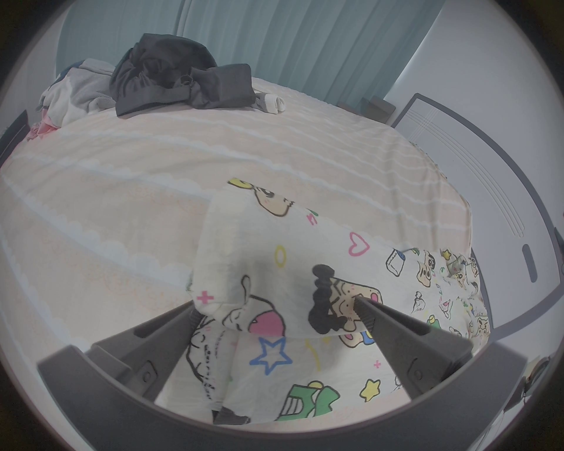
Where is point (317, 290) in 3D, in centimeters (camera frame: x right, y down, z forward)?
(2.2, 3.9, 8.5)

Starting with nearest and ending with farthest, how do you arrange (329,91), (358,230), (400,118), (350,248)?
(350,248) → (358,230) → (400,118) → (329,91)

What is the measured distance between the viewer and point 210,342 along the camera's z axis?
0.063 m

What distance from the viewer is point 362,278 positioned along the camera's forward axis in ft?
0.333

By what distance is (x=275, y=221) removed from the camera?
0.086 metres

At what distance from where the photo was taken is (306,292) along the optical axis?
81 mm

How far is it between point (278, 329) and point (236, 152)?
19.2cm

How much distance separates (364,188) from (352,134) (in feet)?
1.064

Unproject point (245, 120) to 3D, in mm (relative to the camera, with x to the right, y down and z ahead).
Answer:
(-68, -196, 247)

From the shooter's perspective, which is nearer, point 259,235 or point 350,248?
point 259,235

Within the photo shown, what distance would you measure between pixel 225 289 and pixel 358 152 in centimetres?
42.7

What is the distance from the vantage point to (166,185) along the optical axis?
121 mm

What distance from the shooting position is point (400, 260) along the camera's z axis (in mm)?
125

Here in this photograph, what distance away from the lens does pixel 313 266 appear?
0.307 ft

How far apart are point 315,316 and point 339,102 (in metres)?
1.648

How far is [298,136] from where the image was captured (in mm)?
274

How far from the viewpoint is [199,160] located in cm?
15.2

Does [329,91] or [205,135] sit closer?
[205,135]

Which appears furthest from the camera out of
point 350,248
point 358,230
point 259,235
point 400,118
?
point 400,118

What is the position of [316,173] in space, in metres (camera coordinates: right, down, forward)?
(0.051, -0.076, 0.213)

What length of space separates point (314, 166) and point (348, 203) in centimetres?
7.9

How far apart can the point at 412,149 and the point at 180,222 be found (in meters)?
0.762

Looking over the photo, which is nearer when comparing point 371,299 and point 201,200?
point 371,299
